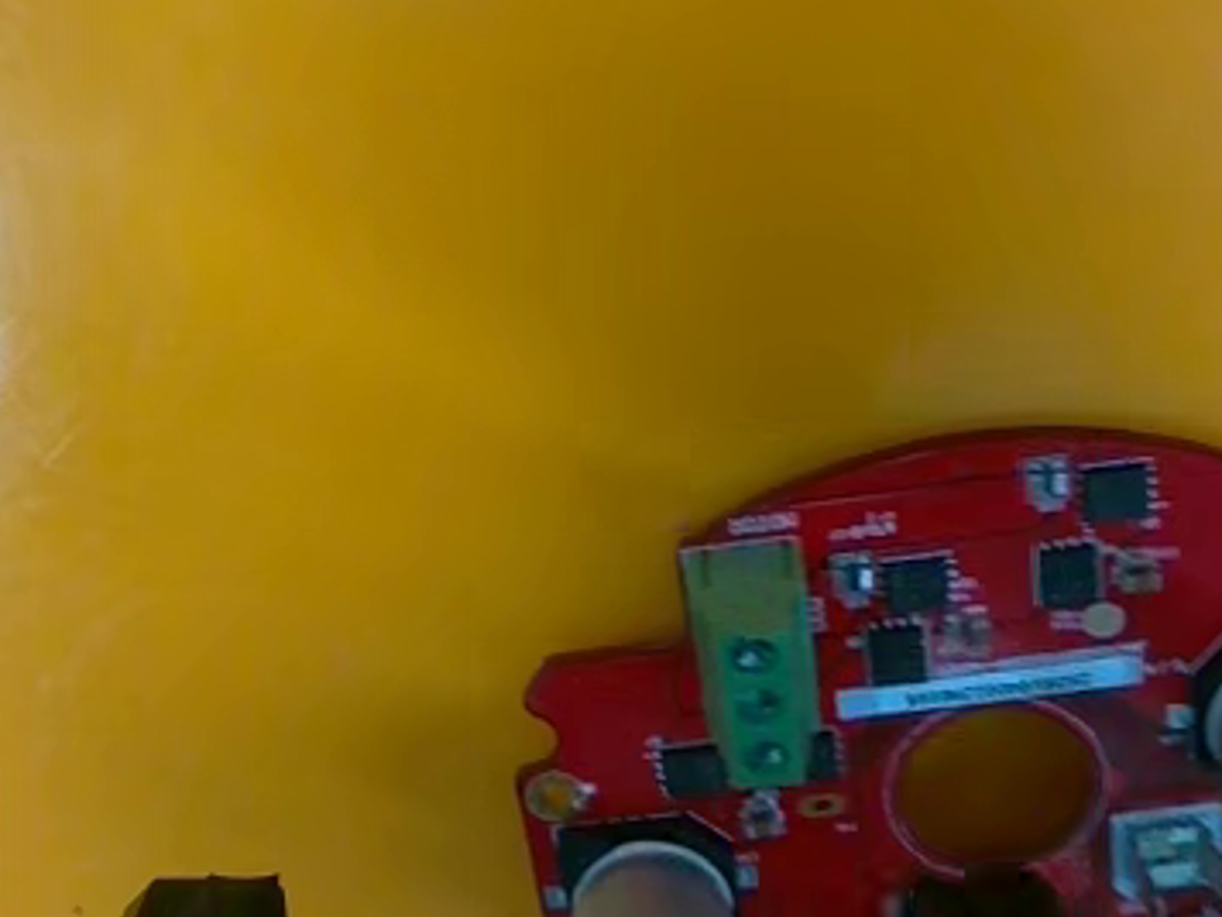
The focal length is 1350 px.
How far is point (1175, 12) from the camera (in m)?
0.102
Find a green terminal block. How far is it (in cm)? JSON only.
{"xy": [753, 630], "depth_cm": 12.0}
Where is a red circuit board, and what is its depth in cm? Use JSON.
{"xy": [822, 887], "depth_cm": 13.2}
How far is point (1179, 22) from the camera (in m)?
0.102
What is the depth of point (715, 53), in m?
0.103
